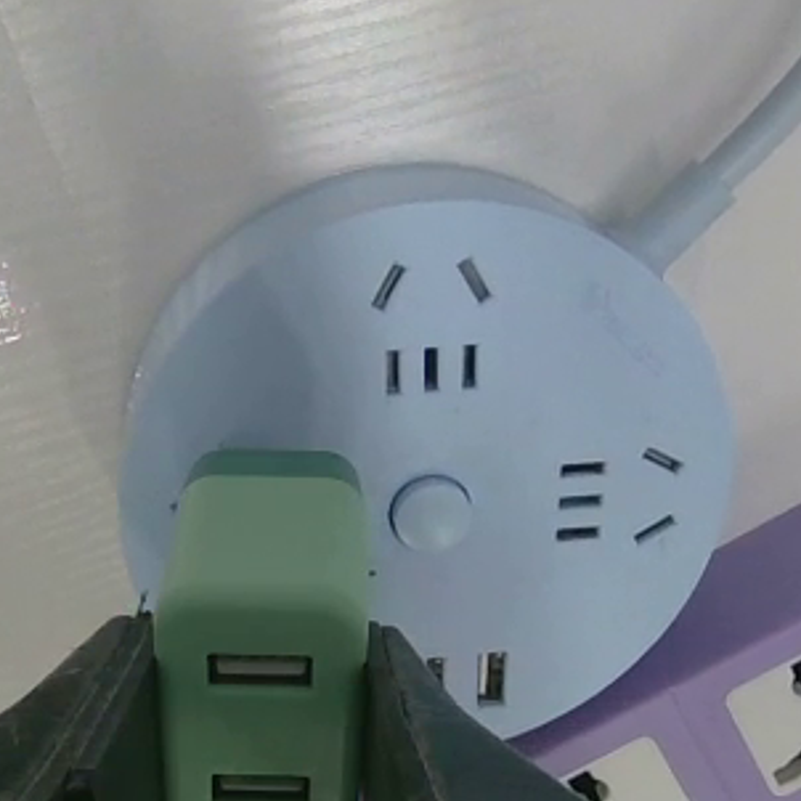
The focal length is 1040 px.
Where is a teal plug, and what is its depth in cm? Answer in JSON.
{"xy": [266, 582], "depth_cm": 13.2}
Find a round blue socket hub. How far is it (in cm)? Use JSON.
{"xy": [425, 322], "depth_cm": 16.4}
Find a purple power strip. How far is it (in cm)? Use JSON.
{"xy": [791, 587], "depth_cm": 20.4}
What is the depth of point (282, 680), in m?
0.133
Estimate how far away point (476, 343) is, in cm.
16.6
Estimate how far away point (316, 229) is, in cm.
16.0
